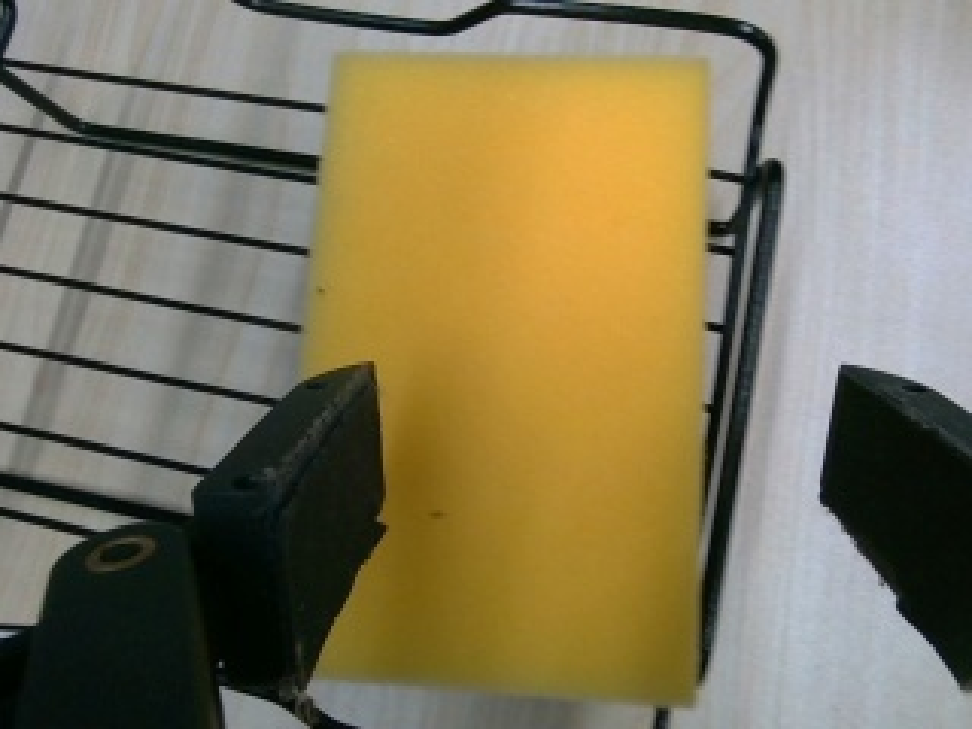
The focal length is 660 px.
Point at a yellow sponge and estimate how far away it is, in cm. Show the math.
Pixel: (508, 253)
Endpoints: (498, 688), (509, 59)
Size in the image = sqrt((509 - 498)**2 + (688 - 59)**2) = 629 px
Actual size ~ 10.9 cm
Depth = focal length * actual size / size in the image = 660 * 10.9 / 629 = 11.4 cm
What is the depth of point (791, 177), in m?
0.183
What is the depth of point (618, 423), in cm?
11.0
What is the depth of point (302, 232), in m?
0.188
